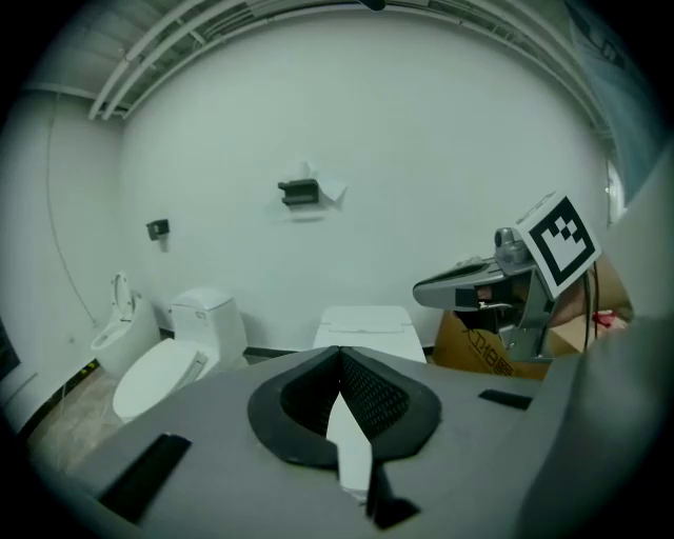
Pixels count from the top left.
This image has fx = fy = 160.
Range to the spot at <289, 256>?
1) 51.3 cm
2) 80.4 cm
Answer: 2
Can you estimate how far the spot at <329, 201> is from the lid at <363, 324>?
1) 138.2 cm
2) 57.8 cm
3) 37.3 cm
4) 89.3 cm
Answer: 2
I need to know: is the spot at <329, 201> nearer the camera than the spot at <192, 286> is?
1) Yes
2) No
Answer: 1
The lid at <363, 324> — depth?
1) 64.1 cm
2) 279.7 cm
3) 30.7 cm
4) 133.9 cm
Answer: 1
Depth check: which is nearer the camera, the spot at <191, 263> or the spot at <422, 296>?
1) the spot at <191, 263>
2) the spot at <422, 296>
Answer: 2
What's the depth of the spot at <442, 142> in this frame?
1) 58.3 cm
2) 38.5 cm
Answer: 1
How far from the spot at <442, 142> is the spot at <289, 256>?
1) 98.6 cm
2) 910.7 cm
3) 434.0 cm
4) 206.9 cm
Answer: 1
